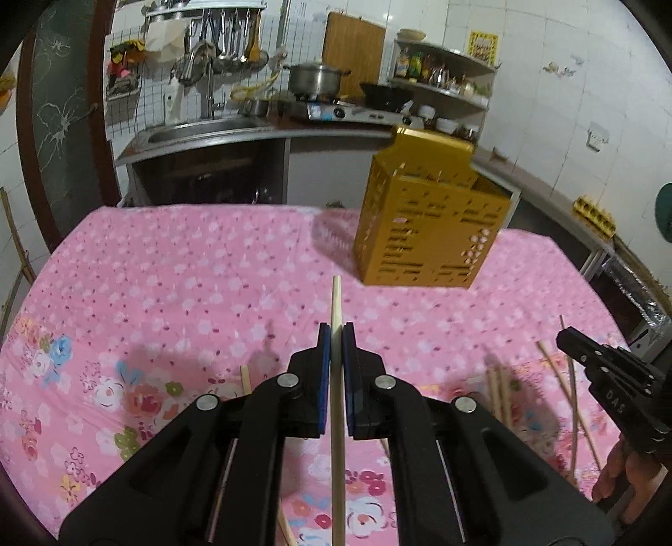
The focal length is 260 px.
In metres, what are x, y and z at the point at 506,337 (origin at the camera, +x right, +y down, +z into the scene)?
(0.202, 0.083, 0.251)

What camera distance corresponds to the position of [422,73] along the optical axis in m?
1.331

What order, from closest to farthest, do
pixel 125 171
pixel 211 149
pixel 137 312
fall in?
pixel 137 312, pixel 211 149, pixel 125 171

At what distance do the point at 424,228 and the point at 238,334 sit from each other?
0.205 metres

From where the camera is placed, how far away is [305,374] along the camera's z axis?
0.258ft

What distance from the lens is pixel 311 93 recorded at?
0.981 meters

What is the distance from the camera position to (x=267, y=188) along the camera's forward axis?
1133 millimetres

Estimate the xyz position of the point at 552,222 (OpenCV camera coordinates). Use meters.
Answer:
(1.021, -0.213, 0.888)

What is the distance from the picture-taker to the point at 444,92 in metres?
1.299

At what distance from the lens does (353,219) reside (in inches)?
15.39

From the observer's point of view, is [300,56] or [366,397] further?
[300,56]

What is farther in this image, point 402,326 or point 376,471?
point 402,326

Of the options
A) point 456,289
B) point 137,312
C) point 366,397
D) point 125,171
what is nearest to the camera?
point 366,397

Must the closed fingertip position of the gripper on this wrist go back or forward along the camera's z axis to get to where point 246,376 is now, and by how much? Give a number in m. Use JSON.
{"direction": "forward", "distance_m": 0.057}

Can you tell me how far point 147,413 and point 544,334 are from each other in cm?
44.7

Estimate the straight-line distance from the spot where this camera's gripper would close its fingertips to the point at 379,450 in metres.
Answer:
0.110

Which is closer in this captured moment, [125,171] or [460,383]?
[460,383]

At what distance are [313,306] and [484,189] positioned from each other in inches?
9.85

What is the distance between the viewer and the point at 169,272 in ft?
0.849

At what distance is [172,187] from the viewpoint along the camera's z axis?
2.612 feet

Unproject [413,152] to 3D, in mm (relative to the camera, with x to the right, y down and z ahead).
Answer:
(90, -132, 269)

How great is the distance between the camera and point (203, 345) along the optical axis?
201 mm

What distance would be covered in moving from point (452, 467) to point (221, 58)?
135.3 centimetres

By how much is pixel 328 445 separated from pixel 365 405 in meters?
0.127

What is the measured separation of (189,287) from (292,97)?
1192 millimetres

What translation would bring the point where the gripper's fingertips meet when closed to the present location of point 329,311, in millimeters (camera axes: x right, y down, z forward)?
(-5, 8, 124)

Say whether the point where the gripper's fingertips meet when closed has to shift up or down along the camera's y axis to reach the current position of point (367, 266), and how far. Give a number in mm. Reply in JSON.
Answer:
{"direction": "up", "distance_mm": 36}
